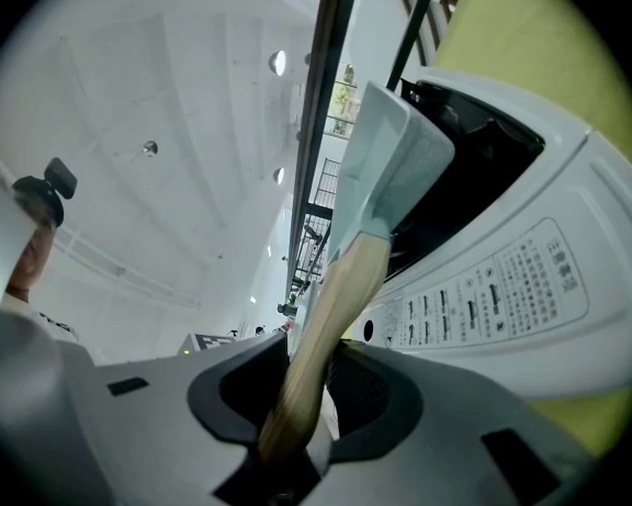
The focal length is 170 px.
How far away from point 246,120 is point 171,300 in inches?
219.62

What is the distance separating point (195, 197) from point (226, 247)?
2036mm

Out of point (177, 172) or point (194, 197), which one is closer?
point (177, 172)

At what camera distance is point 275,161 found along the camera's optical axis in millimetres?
6203

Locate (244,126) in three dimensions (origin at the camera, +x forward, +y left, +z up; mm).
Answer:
(4087, 2167, 3924)

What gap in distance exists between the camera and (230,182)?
4.592 m

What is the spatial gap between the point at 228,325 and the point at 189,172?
4.599 metres

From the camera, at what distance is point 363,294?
0.275 ft

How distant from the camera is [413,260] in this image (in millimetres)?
138

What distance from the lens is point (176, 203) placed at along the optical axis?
2795 mm

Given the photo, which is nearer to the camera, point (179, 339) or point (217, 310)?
point (179, 339)

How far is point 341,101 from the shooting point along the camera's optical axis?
5099 millimetres

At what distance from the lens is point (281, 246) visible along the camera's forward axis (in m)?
6.233

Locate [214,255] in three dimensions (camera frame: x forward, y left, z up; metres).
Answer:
(4.785, 3.277, -0.070)

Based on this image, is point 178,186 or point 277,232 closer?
point 178,186

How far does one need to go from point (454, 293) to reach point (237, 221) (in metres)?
6.034

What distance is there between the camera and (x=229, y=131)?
3689mm

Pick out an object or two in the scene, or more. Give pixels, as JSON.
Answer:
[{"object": "white ceiling", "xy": [172, 108]}]
